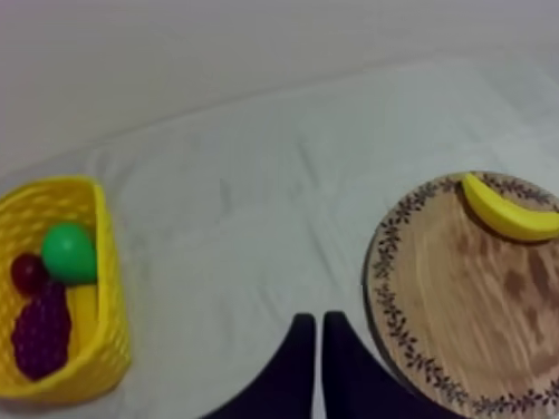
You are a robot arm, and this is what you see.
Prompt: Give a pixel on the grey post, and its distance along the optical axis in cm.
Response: Not found

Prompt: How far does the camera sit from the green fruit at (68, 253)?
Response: 42.5 centimetres

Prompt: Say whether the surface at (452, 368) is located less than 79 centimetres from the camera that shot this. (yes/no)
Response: Yes

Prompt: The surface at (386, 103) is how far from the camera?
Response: 60.6 centimetres

